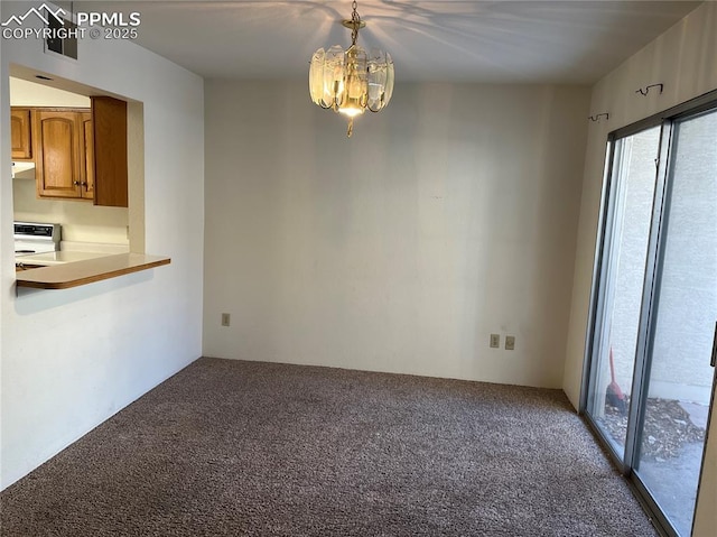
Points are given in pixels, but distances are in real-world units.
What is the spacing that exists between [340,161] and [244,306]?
151 cm

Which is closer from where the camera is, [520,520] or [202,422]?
[520,520]

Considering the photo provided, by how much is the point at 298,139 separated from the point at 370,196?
76 centimetres

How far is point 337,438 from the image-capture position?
316 centimetres

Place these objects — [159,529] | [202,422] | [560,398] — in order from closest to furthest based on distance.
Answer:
[159,529]
[202,422]
[560,398]

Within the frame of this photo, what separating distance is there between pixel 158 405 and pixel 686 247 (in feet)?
10.8

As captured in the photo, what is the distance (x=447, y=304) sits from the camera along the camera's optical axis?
4258mm

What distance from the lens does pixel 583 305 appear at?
12.3ft

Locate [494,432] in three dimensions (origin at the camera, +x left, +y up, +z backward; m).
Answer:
(-0.90, -1.08, -3.36)

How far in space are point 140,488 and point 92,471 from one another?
329 millimetres

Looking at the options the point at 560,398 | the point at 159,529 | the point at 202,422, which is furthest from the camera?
the point at 560,398

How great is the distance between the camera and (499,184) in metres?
4.07

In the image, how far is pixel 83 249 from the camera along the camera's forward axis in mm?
4613

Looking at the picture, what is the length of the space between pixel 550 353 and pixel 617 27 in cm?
253

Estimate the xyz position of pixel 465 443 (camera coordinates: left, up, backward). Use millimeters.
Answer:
(-669, -1093, -3186)

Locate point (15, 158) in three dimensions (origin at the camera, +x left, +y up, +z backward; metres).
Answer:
(2.90, 0.93, -4.31)

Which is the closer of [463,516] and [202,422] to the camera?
[463,516]

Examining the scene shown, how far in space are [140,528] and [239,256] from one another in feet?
8.33

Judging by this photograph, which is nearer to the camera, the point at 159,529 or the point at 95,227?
the point at 159,529

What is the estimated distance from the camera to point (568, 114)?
155 inches

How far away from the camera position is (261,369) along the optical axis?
4.34 m

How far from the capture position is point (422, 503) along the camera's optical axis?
8.31ft

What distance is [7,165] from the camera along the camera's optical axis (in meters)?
2.34
